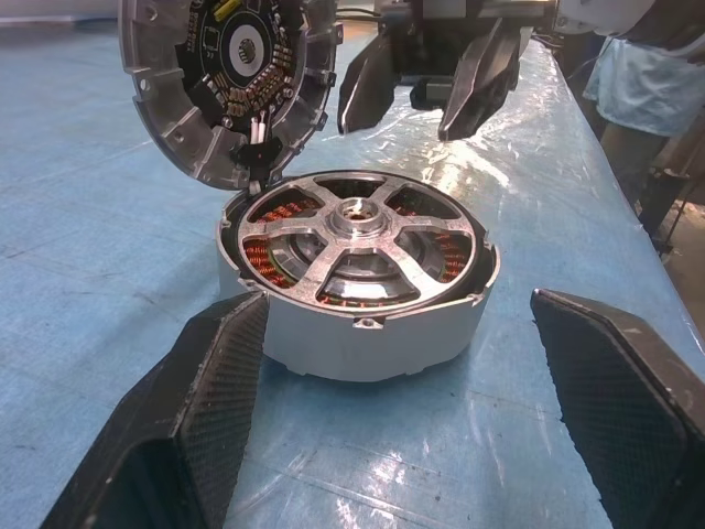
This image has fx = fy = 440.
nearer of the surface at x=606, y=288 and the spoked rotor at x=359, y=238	The spoked rotor at x=359, y=238.
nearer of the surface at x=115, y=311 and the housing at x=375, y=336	The housing at x=375, y=336.
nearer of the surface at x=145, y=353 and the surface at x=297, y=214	The surface at x=145, y=353.
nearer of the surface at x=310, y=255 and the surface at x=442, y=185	The surface at x=310, y=255.
